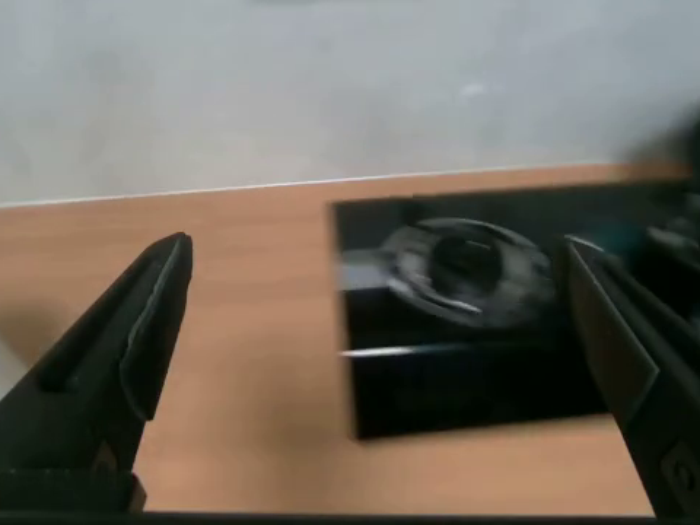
**does the camera sit more than 17 centimeters from the point at (530, 503)
Yes or no?**
Yes.

**Camera-to-hob at (489, 336) range?**
54.5 centimeters.

**For this image, determine the depth of the point at (460, 235).**
65.8 centimeters.

**Where along the depth axis is the point at (295, 324), counting from the camera?**
57.6 centimeters.

